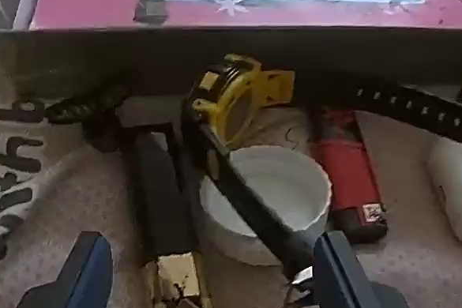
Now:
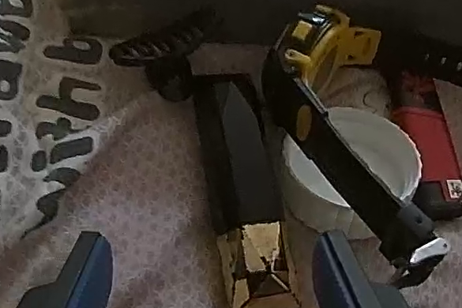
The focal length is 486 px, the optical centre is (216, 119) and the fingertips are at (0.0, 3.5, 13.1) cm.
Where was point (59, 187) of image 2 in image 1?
[4, 231]
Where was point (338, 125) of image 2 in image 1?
[241, 165]
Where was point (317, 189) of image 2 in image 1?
[226, 223]
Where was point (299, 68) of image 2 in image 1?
[206, 115]
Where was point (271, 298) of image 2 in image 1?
out of view
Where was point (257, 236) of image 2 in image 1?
[172, 266]
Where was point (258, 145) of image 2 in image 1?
[173, 187]
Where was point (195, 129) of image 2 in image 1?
[124, 175]
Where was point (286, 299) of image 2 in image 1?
out of view
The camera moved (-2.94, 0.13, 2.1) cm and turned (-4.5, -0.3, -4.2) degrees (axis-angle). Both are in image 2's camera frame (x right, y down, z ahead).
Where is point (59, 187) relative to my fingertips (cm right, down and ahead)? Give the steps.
Match in image 1: (4, 231)
Lens distortion: too large to triangulate
Depth by eye ~ 14.6 cm
Right of the camera ~ -4.9 cm
Down from the camera ~ 2.1 cm
Offset = (right, down, depth) - fingertips = (-4.9, 2.1, 14.6) - (0.0, 3.5, 13.1) = (-4.9, -1.4, 1.5) cm
Is that point where the fingertips would close? no
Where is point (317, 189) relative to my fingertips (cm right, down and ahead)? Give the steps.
Match in image 1: (226, 223)
Lens distortion: small
Corrected for the turn = (226, 223) rotated by (4.5, 0.3, 4.2) degrees = (222, 184)
Shift in x = 222 - 317 = -95 px
Pixels from centre = 222 - 216 = 6 px
Depth = (focal length * move right - pixels from centre * move ahead) / shift = (486 * (-2.94) - 6 * 2.1) / (-95) = (-1428.84 - 12.6) / (-95) = -1441.44 / (-95) = 15.2 cm
Right of the camera = (x - centre x) * depth / focal length = (317 - 216) * 15.2 / 486 = 3.2 cm
Down from the camera = (y - centre y) * depth / focal length = (189 - 119) * 15.2 / 486 = 2.2 cm
Offset = (right, down, depth) - fingertips = (3.2, 2.2, 15.2) - (0.0, 3.5, 13.1) = (3.2, -1.3, 2.1) cm
Is that point where the fingertips would close? no
